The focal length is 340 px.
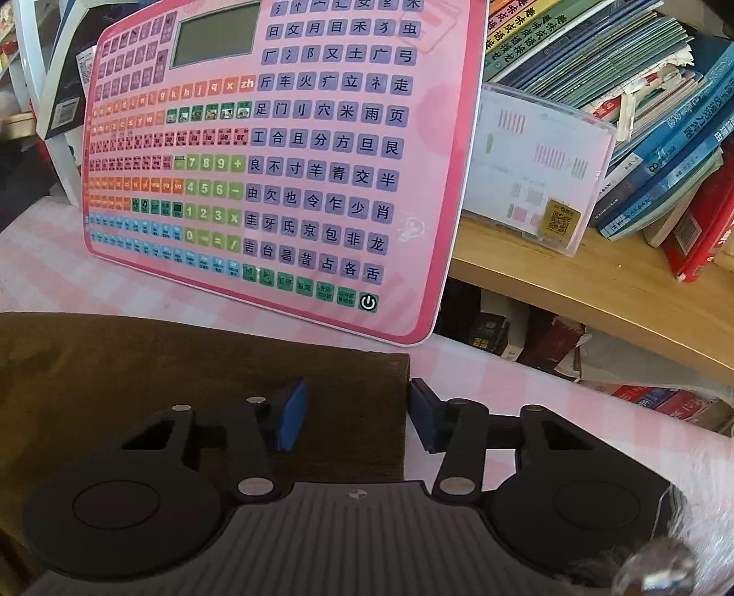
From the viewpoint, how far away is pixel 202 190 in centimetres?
18.4

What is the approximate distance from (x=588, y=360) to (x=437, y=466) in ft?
0.710

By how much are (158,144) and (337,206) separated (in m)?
0.137

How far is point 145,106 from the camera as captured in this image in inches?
6.87

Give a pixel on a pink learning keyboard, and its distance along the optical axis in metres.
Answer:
[275, 161], 0.164 metres

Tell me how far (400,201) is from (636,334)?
0.509 feet

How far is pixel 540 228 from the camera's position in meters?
0.169

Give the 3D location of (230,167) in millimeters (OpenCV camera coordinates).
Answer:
(-70, -78, 173)

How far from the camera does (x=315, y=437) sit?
129 mm

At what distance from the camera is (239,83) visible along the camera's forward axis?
0.153 metres

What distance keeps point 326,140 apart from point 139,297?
17.0cm

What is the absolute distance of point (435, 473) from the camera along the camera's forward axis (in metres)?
0.126

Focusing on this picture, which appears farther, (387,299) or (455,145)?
(387,299)

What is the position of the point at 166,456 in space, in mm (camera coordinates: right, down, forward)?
(-40, 32, 60)

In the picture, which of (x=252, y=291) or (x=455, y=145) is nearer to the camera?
(x=455, y=145)

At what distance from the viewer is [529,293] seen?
16.7cm

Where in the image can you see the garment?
[161, 367]

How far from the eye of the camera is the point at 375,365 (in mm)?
144

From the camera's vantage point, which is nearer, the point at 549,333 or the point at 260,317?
the point at 260,317

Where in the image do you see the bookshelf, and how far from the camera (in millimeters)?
[597,284], 161 millimeters
